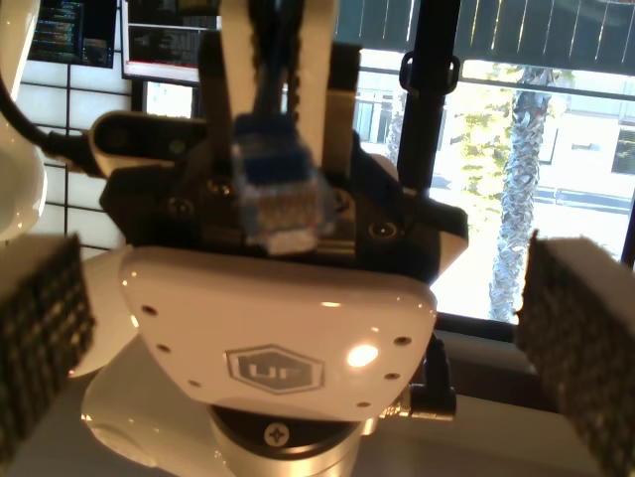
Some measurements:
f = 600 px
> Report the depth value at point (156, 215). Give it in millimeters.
Around 196 millimetres.
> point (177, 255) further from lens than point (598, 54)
No.
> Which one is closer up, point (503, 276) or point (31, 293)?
Point (31, 293), by the look of it.
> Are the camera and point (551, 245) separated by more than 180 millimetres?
No.
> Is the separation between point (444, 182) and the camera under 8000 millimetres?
Yes.
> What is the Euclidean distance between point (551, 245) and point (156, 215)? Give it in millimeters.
Approximately 123 millimetres.
